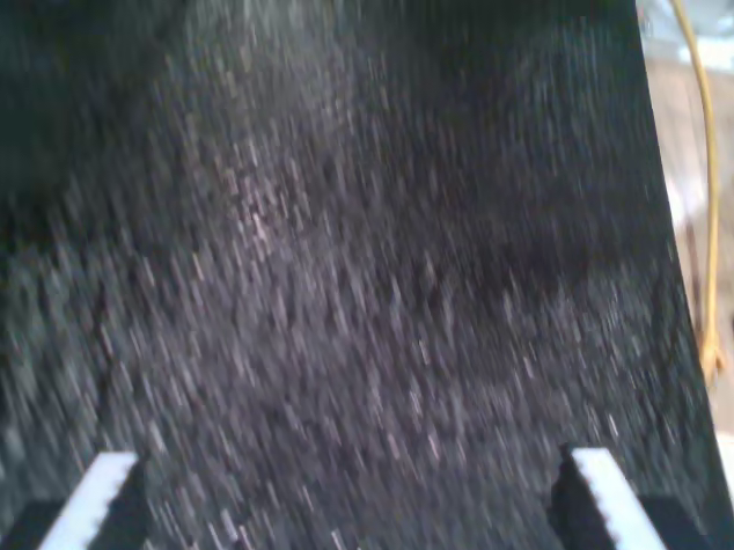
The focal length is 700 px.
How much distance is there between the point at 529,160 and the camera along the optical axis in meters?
0.374

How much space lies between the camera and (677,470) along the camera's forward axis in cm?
31.1

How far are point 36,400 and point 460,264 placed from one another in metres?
0.188

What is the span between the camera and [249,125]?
1.119 feet

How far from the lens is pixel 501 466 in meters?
0.291

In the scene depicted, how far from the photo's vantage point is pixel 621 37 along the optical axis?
428mm

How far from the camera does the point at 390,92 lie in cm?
37.2

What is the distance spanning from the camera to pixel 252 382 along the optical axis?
11.28 inches

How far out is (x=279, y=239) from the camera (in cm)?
31.7

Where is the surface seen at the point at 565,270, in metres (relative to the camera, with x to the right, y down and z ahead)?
(0.097, -0.002, 0.347)

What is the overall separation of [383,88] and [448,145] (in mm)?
46

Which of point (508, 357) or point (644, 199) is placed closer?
point (508, 357)

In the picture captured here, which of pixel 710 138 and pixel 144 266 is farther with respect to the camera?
pixel 710 138

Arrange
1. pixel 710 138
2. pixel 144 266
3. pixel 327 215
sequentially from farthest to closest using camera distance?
pixel 710 138
pixel 327 215
pixel 144 266

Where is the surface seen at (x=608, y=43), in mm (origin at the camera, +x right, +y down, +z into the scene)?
(143, -137, 424)

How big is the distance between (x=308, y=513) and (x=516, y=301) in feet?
0.448

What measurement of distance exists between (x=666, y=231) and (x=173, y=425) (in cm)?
26.7

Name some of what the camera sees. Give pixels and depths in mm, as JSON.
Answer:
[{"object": "black mat", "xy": [342, 286], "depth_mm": 314}]
